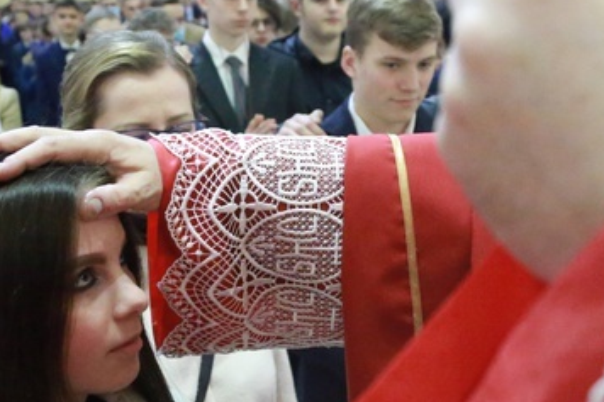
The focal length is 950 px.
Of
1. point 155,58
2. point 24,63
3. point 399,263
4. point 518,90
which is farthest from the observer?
point 24,63

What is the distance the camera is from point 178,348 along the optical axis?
1.42m

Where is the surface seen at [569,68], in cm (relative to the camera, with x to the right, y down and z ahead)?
(12, -6, 44)

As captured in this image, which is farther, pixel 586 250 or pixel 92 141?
pixel 92 141

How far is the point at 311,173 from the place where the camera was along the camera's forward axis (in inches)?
53.3

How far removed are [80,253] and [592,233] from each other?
1015 millimetres

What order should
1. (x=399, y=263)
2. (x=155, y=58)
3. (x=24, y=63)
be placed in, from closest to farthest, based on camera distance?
(x=399, y=263), (x=155, y=58), (x=24, y=63)

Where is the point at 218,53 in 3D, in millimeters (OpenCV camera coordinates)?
(-407, -714, 4621)

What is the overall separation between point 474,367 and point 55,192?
2.87 ft

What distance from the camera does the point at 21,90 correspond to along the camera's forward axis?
8342mm

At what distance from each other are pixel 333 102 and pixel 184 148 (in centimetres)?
326

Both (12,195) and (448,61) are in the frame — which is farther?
(12,195)

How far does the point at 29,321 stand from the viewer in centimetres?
135

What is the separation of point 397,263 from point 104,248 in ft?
1.41

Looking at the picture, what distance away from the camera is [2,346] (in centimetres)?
134

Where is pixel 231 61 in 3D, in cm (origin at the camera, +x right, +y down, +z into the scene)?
(-34, -68, 465)

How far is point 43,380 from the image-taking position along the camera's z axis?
53.6 inches

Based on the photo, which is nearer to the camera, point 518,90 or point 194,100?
point 518,90

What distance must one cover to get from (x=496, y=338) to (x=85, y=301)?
898 millimetres

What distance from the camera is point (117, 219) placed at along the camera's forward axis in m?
1.43

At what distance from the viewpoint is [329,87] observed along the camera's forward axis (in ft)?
15.3

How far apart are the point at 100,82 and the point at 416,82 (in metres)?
1.11

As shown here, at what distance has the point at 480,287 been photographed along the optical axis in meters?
0.63
